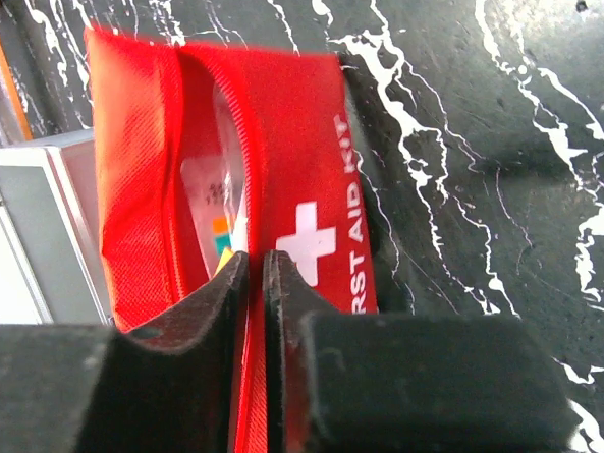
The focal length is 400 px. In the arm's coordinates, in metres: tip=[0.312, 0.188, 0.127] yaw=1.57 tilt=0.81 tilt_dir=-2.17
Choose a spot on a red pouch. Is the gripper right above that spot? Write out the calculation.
Red pouch: at (152, 89)
Spot straight below the gripper: (280, 243)
Gap right in the picture ≈ -0.050 m
Gap up in the picture ≈ 0.055 m
Picture right, in the arm's axes = (cos(yaw), sin(yaw)) = (cos(1.57), sin(1.57)) = (0.001, 1.000)
Picture up, in the arm's axes = (-sin(yaw), cos(yaw)) = (-1.000, 0.001)
Move = gap right · picture right + gap up · picture up = -0.050 · (0.001, 1.000) + 0.055 · (-1.000, 0.001) = (-0.055, -0.050) m
Goal = tip + move = (0.312, 0.188) + (-0.055, -0.050) = (0.257, 0.138) m
Length of the move = √((-0.055)² + (-0.050)²) = 0.074 m
Lined up (within 0.02 m)? 0.074 ≥ 0.02, so no
